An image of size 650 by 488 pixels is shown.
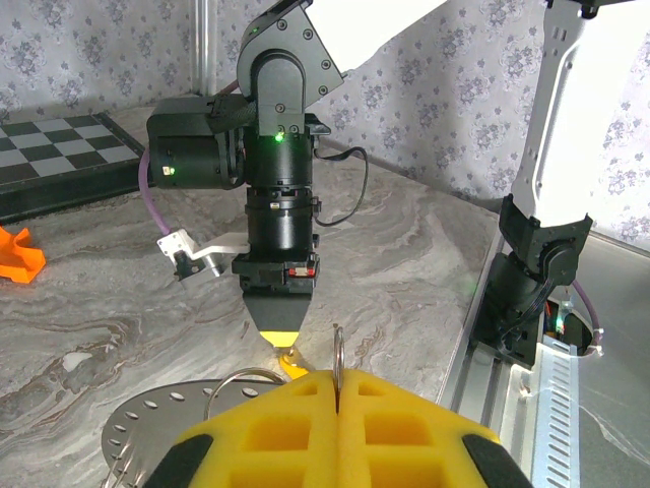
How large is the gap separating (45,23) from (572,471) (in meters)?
0.893

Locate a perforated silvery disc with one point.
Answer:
(152,423)

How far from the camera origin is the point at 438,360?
41.4 cm

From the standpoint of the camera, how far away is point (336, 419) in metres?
0.068

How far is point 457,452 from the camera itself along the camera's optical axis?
0.192 ft

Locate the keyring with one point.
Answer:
[338, 351]

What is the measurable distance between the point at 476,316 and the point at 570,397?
4.81 inches

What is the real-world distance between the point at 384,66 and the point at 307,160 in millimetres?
528

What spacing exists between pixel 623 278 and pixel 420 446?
0.697 meters

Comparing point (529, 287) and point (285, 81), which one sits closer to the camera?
point (285, 81)

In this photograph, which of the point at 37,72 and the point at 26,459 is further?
the point at 37,72

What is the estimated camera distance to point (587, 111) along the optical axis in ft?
1.083

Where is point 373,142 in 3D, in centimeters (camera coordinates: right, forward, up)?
(9.0, 83.3, 21.3)

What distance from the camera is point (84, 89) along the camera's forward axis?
0.711 metres

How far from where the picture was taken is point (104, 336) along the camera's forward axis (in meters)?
0.364

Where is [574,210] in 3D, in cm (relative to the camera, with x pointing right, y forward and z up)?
(24.1, 39.0, 3.3)

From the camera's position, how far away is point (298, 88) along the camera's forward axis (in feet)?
0.882

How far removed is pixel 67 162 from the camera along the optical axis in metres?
0.504

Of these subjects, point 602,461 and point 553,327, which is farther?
point 553,327
